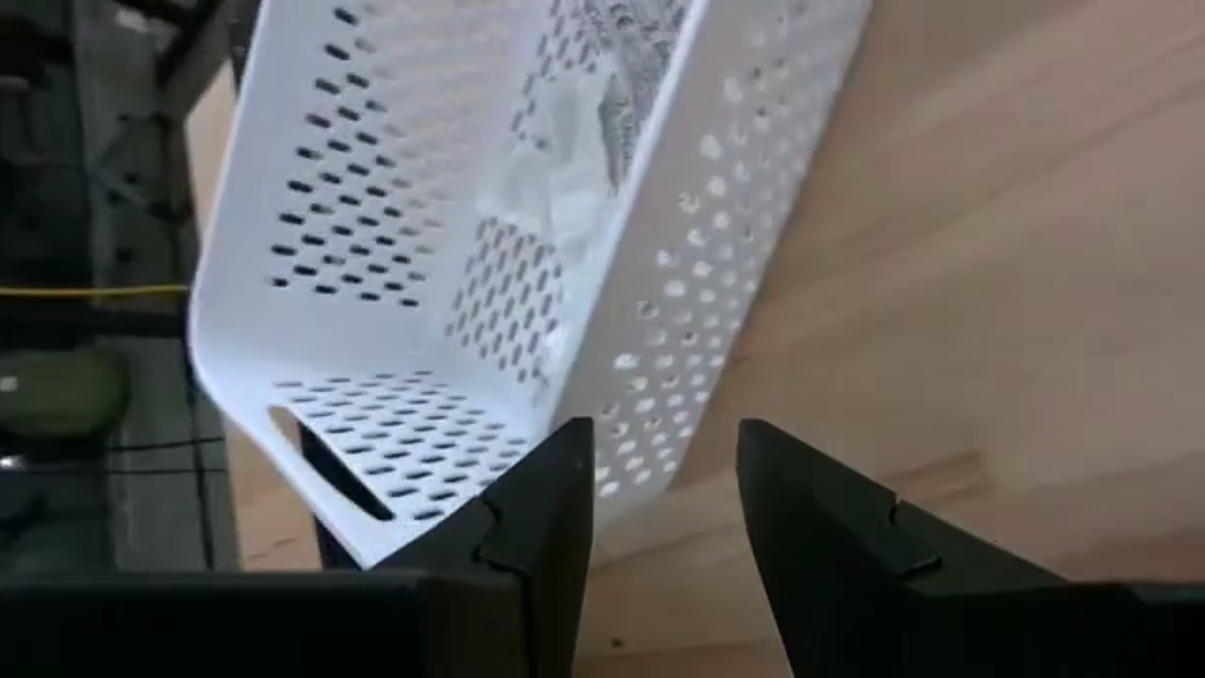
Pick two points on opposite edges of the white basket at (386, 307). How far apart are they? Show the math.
Physical span ≈ 17.0 cm
Edges: (196, 283), (757, 283)
Span in pixels = 757 - 196 = 561 px
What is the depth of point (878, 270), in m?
0.156
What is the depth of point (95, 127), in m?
2.717
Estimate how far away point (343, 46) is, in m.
0.190
